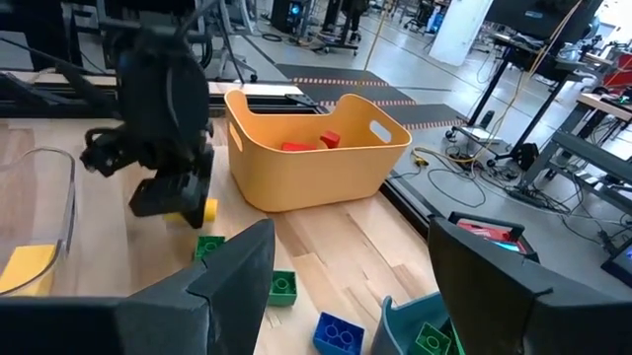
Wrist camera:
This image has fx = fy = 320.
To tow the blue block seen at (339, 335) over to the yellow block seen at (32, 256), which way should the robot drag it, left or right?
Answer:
Left.
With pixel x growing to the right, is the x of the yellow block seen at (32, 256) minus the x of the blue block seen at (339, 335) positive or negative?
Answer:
Negative.
